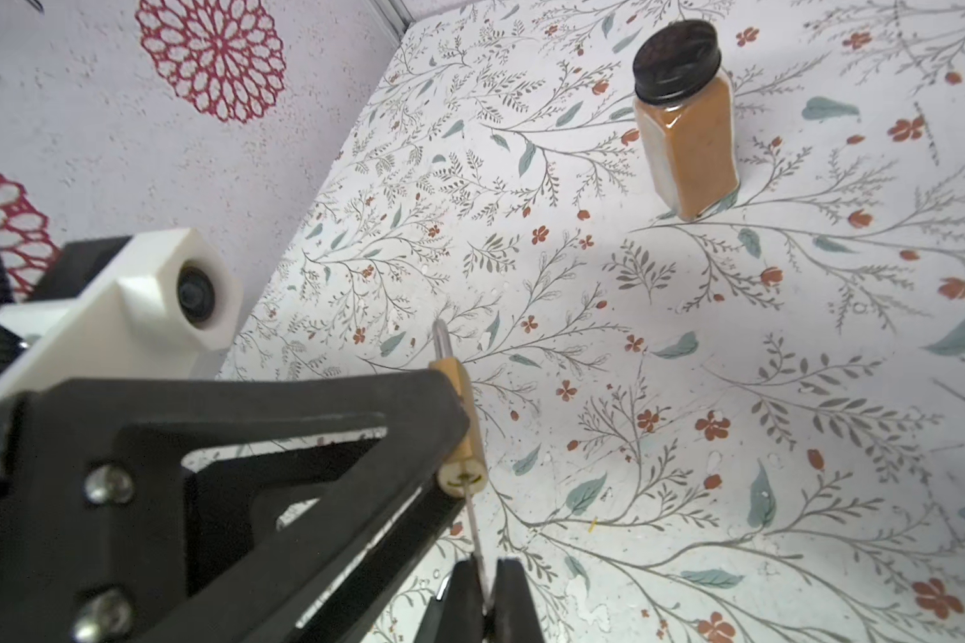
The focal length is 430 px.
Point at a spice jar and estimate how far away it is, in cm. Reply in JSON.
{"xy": [683, 91], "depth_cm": 22.4}
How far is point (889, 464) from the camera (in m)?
0.202
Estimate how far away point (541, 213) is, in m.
0.375
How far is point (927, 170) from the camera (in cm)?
23.9
